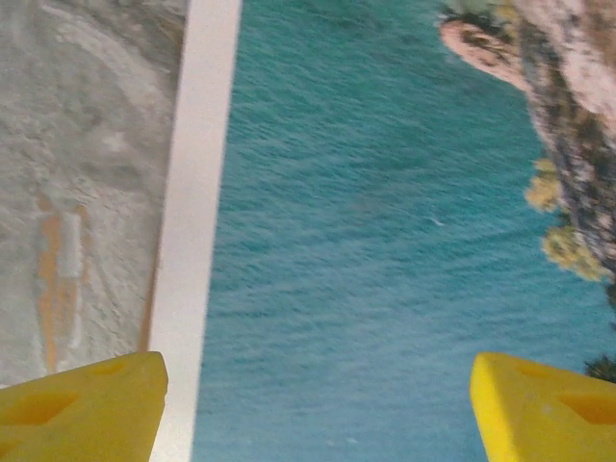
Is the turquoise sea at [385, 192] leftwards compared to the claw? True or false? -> false
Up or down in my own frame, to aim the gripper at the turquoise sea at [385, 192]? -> You'd move up.
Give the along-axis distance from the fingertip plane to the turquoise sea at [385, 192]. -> Something like 6.7cm.
